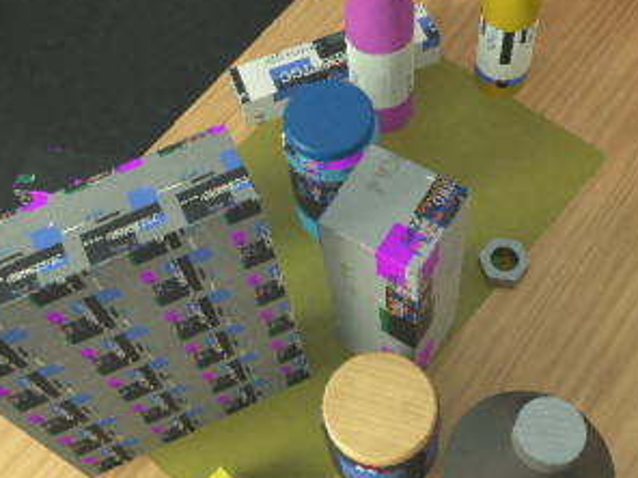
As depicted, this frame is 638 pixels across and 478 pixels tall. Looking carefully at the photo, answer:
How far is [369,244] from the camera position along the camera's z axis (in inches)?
20.99

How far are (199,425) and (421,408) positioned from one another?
0.667ft

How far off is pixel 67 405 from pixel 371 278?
0.719 ft

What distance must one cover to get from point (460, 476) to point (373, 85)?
0.426m

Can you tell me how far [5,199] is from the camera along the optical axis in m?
1.565

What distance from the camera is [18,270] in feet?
1.480

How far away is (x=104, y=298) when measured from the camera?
1.568 feet

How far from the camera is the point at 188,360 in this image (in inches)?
23.21

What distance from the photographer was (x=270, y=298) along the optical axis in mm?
565

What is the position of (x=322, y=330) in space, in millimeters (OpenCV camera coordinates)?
(3, 79, 738)

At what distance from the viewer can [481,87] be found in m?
0.840

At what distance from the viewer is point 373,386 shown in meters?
0.600

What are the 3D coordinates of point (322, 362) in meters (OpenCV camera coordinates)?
(0.003, 0.105, 0.724)

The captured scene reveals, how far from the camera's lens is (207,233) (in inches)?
18.46

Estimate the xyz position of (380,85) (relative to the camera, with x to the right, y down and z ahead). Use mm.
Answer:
(55, -138, 766)
